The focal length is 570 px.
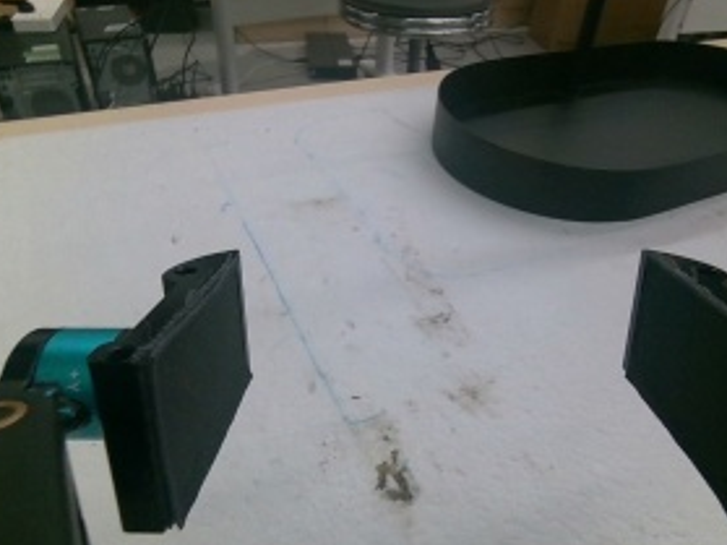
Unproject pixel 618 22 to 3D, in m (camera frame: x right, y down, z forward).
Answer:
(1.022, -1.001, 2.224)

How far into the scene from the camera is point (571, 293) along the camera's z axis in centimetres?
24.3

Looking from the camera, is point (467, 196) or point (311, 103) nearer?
point (467, 196)

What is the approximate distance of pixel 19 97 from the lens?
125.3 centimetres

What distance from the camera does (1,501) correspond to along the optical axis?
52mm

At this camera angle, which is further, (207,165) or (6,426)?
(207,165)

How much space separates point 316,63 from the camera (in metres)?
2.149

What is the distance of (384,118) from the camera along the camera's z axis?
378mm

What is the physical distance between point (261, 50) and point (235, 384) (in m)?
2.404

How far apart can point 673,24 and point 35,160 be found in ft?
7.542

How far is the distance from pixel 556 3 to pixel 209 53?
1.475m

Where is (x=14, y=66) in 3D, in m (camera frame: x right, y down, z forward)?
(-0.730, -0.431, 1.217)

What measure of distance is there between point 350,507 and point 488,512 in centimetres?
4.1

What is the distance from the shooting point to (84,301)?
23.2 cm

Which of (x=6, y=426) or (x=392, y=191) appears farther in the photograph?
(x=392, y=191)

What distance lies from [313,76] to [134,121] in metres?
1.864

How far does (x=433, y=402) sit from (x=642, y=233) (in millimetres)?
159

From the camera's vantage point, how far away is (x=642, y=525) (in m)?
0.161

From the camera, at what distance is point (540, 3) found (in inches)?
101.11

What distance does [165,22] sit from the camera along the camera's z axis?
2376 millimetres

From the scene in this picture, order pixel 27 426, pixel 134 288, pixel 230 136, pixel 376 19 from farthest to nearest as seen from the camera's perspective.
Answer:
pixel 376 19 → pixel 230 136 → pixel 134 288 → pixel 27 426

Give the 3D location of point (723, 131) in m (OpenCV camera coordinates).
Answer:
(0.252, -0.099, 0.384)

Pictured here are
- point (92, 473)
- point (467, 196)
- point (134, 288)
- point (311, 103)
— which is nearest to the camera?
point (92, 473)
